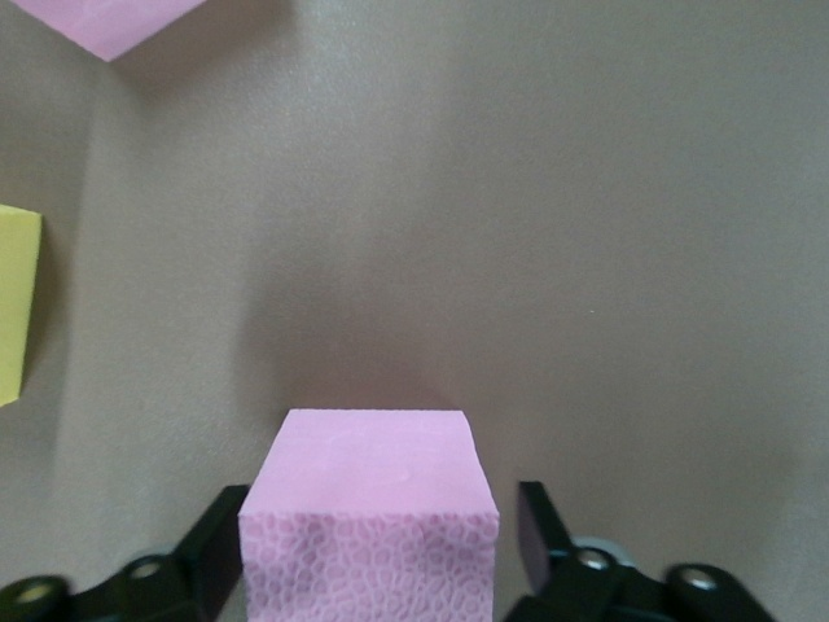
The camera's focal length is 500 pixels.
Query: Does the pink block at column 369, row 515 sit sideways between the yellow block at column 18, row 223 and the image's right edge?
Result: yes
Query: For 'the gripper does not have the yellow block at column 18, row 223 on its ___ side' to be inaccurate in the camera view, which word goes in the blank, left or right?
Result: left
Query: Picture a shutter sliding down over the image from the top. Which gets covered first: the yellow block at column 18, row 223 or the pink block at column 369, row 515?
Result: the yellow block
Query: If the image is read out row by row starting from the top, is the yellow block at column 18, row 223 reached before the pink block at column 369, row 515?
Result: yes
